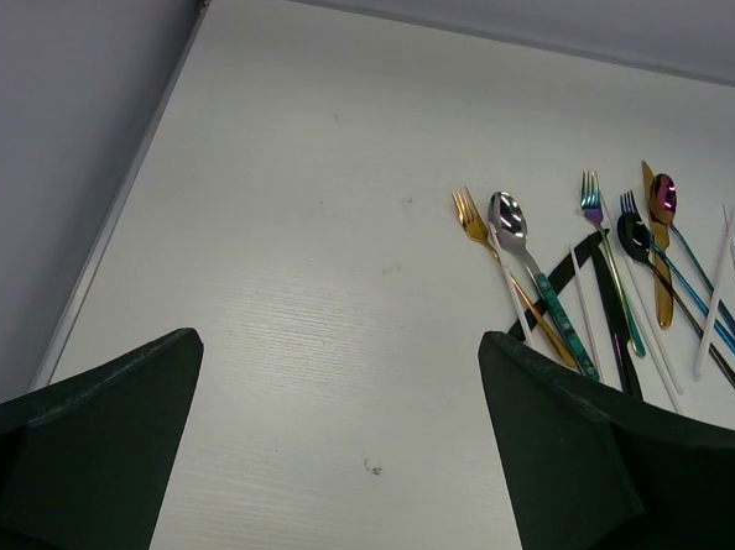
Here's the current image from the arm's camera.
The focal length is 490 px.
Say the depth of the spot at (x=150, y=72).
56.0 cm
Which one's nearer, the spot at (x=53, y=321) or the spot at (x=665, y=127)?
the spot at (x=53, y=321)
how far away is the spot at (x=170, y=32) from the camera in this shot
59.2 cm
Estimate depth: the spot at (x=335, y=93).
57.2 cm
Am I right that the spot at (x=141, y=520) is closer to the camera than the spot at (x=22, y=383), or not?
yes
